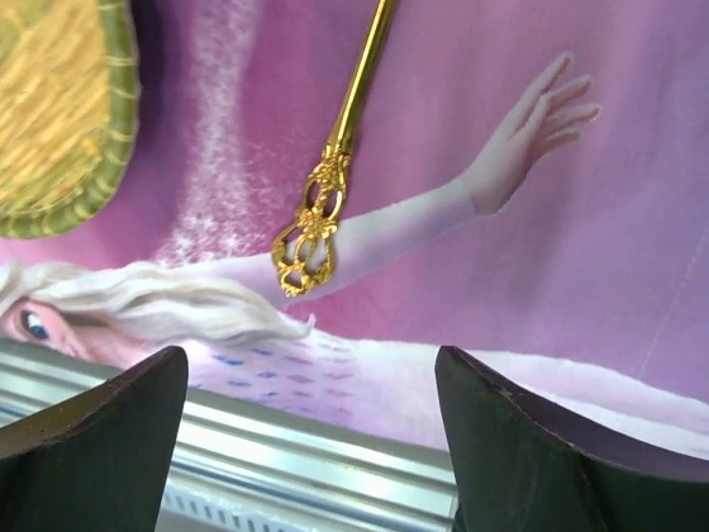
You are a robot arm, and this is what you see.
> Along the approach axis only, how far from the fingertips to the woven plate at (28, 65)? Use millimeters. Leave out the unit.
87
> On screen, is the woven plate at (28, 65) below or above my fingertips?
above
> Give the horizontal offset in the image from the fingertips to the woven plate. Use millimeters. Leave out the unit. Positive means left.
+98
